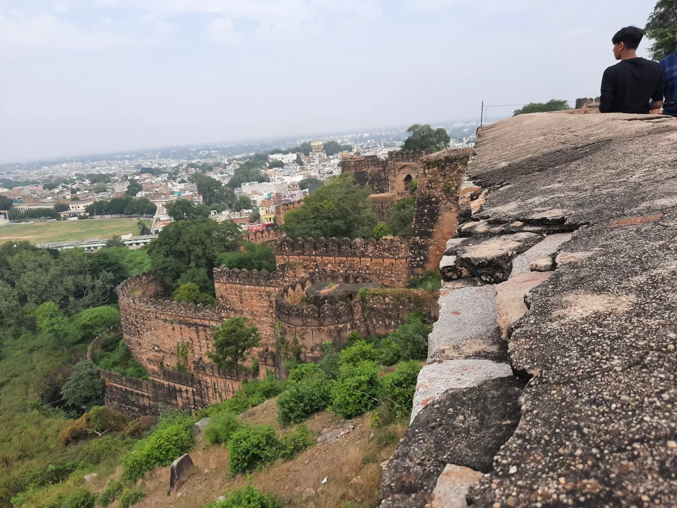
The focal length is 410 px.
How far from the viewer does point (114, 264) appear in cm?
3156

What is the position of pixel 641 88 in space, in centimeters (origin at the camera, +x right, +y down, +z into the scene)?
(339, -185, 454)

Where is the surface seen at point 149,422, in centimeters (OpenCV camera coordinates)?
(-646, 573, 1383)

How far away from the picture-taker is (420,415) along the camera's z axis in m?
1.44

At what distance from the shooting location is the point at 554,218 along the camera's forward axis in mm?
2381

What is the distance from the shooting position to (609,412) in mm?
974

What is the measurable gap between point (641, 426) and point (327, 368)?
7.98 metres

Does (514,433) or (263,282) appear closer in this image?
(514,433)

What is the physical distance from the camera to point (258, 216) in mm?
71812

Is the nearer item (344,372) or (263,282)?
(344,372)

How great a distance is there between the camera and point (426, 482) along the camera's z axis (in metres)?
1.20

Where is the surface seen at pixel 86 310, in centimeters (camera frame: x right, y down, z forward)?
(-1468, 331, 2364)

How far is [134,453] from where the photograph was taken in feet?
25.8

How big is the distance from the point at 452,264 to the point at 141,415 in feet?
56.3

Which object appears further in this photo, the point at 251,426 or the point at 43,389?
the point at 43,389

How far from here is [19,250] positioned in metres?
33.2

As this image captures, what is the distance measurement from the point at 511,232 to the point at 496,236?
9 centimetres

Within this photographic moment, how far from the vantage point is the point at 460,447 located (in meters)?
1.23

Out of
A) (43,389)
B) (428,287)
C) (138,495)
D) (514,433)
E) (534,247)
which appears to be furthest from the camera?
(43,389)

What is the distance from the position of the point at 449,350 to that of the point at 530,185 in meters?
2.04

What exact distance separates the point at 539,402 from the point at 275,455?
558 cm

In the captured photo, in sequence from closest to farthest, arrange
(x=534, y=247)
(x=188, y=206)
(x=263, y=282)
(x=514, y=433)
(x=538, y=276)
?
(x=514, y=433) < (x=538, y=276) < (x=534, y=247) < (x=263, y=282) < (x=188, y=206)

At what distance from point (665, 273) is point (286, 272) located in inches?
585
